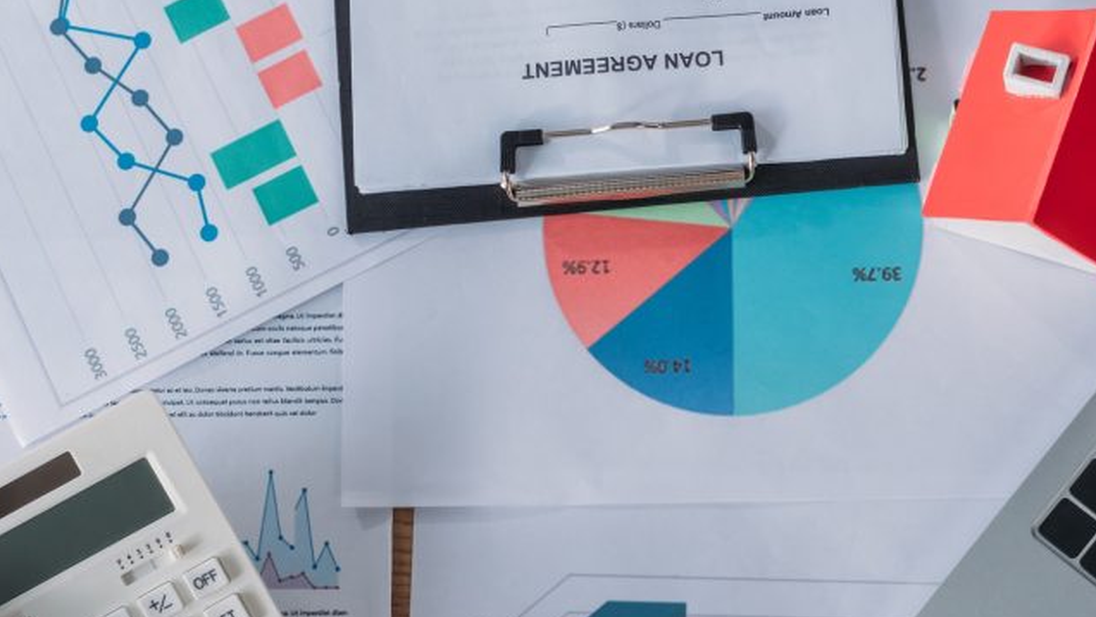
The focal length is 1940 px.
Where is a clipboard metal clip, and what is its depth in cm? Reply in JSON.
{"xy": [629, 176], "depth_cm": 76.9}
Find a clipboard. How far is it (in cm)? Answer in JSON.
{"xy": [591, 185], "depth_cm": 76.7}
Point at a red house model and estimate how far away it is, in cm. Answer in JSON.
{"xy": [1064, 138], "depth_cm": 72.0}
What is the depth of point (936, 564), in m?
0.756
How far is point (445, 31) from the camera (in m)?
0.784
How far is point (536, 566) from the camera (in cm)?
76.8
